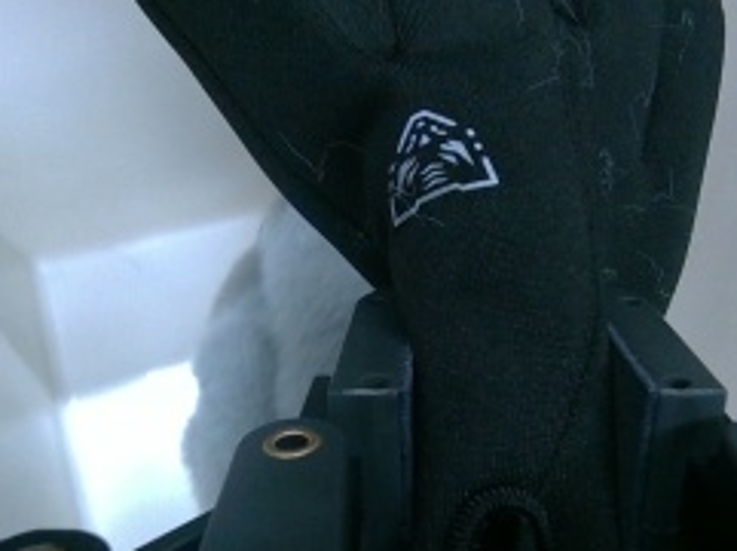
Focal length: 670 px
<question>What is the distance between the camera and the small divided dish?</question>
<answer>I can't spot any small divided dish.</answer>
